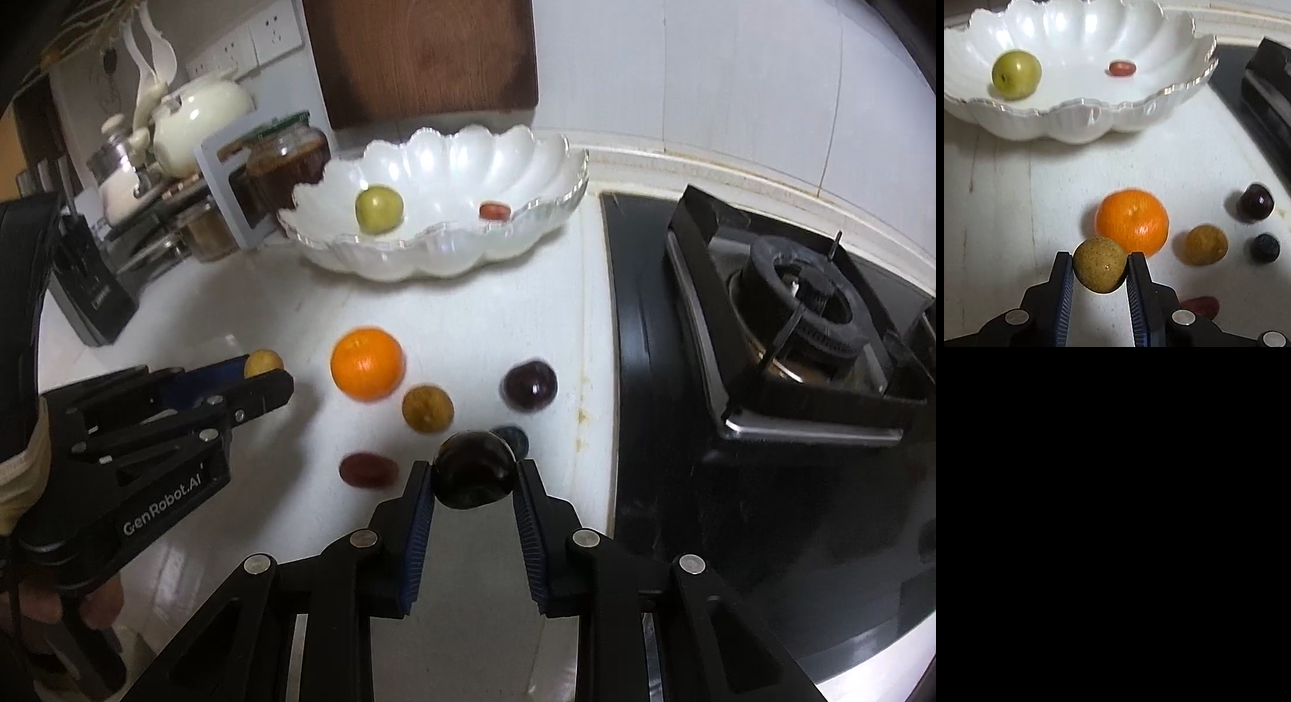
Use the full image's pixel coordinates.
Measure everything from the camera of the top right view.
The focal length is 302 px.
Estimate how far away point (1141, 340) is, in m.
0.08
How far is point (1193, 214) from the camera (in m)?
0.21
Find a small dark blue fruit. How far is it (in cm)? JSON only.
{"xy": [1264, 247], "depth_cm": 17.7}
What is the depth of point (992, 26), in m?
0.32
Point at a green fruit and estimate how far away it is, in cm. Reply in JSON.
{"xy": [1016, 74], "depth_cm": 25.7}
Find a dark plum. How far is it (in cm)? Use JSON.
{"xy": [1255, 200], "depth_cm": 19.3}
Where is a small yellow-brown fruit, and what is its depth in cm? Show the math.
Position in the image: (1099, 264)
Endpoints: (1097, 293), (1101, 236)
Size in the image = sqrt((1101 - 1097)**2 + (293 - 236)**2) = 57 px
True size ~ 2.3 cm
Distance = focal length * true size / size in the image = 302 * 2.3 / 57 = 12.2 cm
